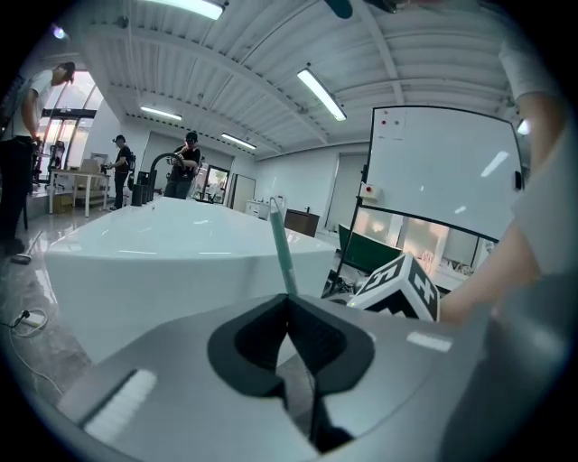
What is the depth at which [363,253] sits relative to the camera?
72.91 inches

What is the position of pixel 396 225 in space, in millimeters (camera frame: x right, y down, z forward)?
(1917, -108, 2014)

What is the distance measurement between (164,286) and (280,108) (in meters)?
3.07

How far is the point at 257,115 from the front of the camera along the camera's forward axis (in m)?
2.38

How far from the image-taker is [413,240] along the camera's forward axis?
6.016 feet

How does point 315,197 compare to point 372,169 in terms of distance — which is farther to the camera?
point 315,197

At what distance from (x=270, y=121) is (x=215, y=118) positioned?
1.30 metres

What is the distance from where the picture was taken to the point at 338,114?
61.69 inches

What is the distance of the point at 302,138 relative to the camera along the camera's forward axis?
3000 millimetres

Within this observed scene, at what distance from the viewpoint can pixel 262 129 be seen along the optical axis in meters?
2.91

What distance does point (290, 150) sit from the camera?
11.351 feet

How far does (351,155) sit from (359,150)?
0.21 m

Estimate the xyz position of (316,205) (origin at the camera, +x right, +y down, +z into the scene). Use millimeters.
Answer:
(682, -610, 3112)

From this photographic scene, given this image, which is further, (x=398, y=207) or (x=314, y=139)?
(x=314, y=139)

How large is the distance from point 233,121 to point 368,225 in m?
3.83

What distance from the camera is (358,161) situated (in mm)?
2538

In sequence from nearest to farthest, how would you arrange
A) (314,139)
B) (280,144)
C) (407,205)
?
(407,205) → (314,139) → (280,144)
